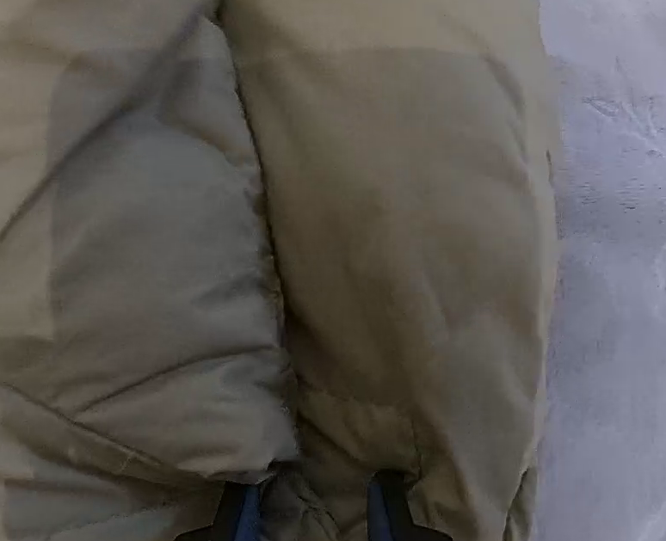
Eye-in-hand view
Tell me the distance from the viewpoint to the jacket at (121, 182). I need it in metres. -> 0.086
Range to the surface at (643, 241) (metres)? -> 0.130
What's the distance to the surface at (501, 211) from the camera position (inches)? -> 3.5
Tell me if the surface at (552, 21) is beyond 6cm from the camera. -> yes
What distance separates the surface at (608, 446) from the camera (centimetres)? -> 11.7
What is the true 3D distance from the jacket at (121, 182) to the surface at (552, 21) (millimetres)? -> 137
